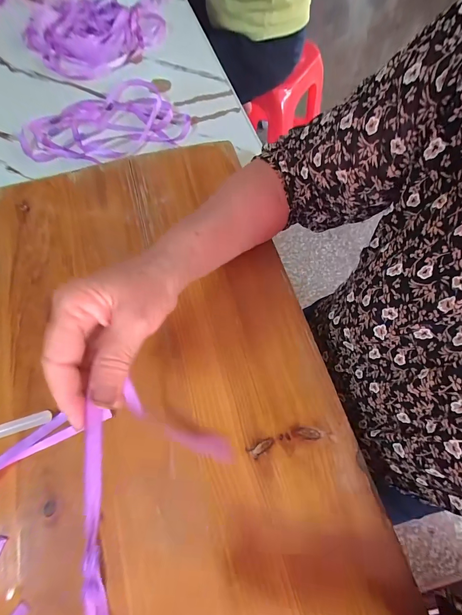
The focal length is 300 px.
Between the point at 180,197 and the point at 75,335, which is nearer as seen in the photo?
the point at 75,335

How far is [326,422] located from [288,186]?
0.241m

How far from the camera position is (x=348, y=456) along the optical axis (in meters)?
0.269

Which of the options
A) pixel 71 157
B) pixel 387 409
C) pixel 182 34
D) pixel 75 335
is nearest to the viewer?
pixel 75 335

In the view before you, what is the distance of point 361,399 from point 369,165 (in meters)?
0.220

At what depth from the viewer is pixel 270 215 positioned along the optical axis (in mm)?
341

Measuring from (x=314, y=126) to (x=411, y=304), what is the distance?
0.627 feet

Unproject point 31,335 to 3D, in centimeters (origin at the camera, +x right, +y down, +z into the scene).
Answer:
(-21.3, 3.2, 32.9)

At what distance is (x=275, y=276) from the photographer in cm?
34.8

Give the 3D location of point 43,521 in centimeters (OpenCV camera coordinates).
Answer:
(-15.9, 18.4, 25.1)

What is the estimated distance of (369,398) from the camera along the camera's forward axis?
0.951ft

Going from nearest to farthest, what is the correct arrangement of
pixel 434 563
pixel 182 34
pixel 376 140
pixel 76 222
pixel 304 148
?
1. pixel 376 140
2. pixel 304 148
3. pixel 76 222
4. pixel 182 34
5. pixel 434 563

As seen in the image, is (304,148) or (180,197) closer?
(304,148)

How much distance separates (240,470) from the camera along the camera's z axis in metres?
0.264

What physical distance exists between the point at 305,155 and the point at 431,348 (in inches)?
8.19

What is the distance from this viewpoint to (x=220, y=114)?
0.539 metres

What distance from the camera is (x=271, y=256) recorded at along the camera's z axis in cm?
35.2

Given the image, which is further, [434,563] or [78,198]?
[434,563]

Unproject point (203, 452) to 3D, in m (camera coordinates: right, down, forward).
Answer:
(-0.025, 0.134, 0.268)

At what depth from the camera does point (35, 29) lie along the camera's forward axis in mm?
641

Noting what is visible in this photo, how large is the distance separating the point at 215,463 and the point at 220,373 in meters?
0.084

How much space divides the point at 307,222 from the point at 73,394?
304 millimetres

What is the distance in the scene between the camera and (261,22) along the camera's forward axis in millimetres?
874
